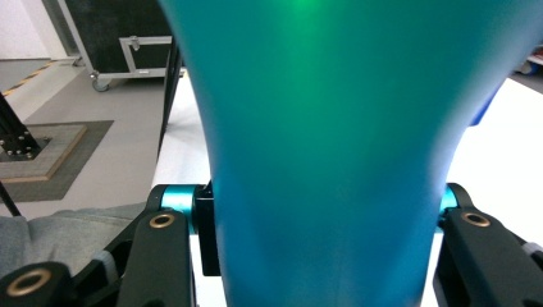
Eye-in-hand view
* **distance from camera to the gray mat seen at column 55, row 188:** 118 cm
